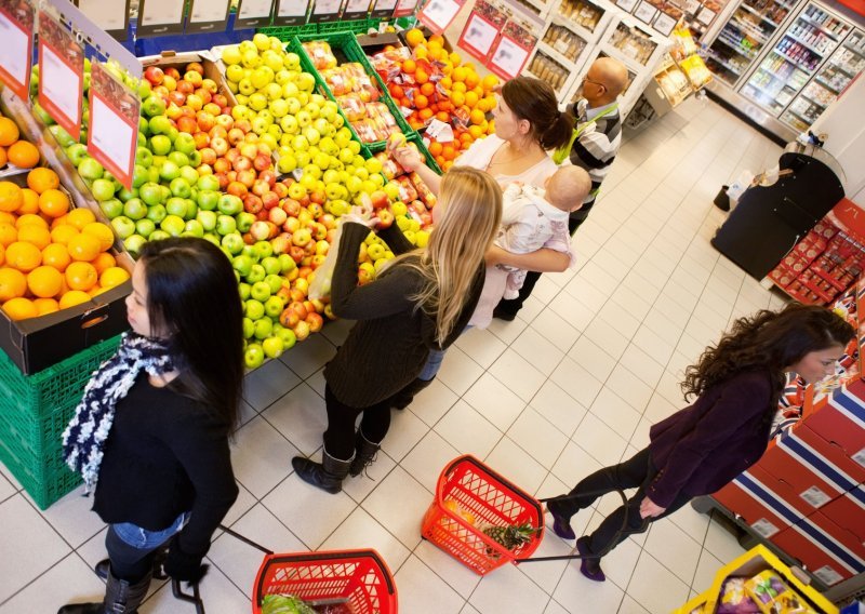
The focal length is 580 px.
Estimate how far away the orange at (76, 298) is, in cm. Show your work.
Edge pixels: (58, 306), (90, 296)
Actual size ≈ 11.6 cm
Apparent size = √((90 − 58)² + (306 − 296)²) = 34 px
Depth = focal length × actual size ÷ apparent size = 580 × 11.6 ÷ 34 = 197.9 cm
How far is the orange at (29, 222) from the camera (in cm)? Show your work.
Edge pixels: (14, 224), (47, 223)
Actual size ≈ 12.2 cm
Apparent size = √((47 − 14)² + (224 − 223)²) = 33 px
Depth = focal length × actual size ÷ apparent size = 580 × 12.2 ÷ 33 = 214.4 cm
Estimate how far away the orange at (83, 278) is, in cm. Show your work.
Edge pixels: (64, 275), (97, 275)
Actual size ≈ 12.1 cm
Apparent size = 97 − 64 = 33 px
Depth = focal length × actual size ÷ apparent size = 580 × 12.1 ÷ 33 = 212.7 cm
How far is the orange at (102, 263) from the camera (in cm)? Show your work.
Edge pixels: (94, 267), (114, 256)
Actual size ≈ 8.7 cm
Apparent size = √((114 − 94)² + (267 − 256)²) = 23 px
Depth = focal length × actual size ÷ apparent size = 580 × 8.7 ÷ 23 = 219.4 cm
